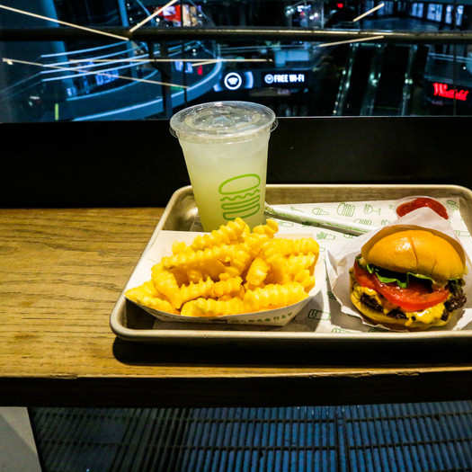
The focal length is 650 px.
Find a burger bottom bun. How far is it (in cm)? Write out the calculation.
Position in the image: (398, 322)
Edge pixels: (351, 302), (453, 325)
Size in pixels = √((453 - 351)² + (325 - 302)²) = 105 px
Real size ≈ 7.8 cm
Distance = focal length · real size / size in pixels = 650 · 7.8 / 105 = 48.3 cm
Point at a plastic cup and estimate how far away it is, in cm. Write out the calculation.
Position in the image: (226, 158)
Edge pixels: (219, 102), (233, 218)
Size in pixels = √((233 - 219)² + (218 - 102)²) = 117 px
Real size ≈ 10.0 cm
Distance = focal length · real size / size in pixels = 650 · 10.0 / 117 = 55.6 cm
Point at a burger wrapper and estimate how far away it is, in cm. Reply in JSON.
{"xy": [418, 220], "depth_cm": 55.7}
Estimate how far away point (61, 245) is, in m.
0.619
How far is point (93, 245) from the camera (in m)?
0.617
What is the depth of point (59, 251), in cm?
61.0
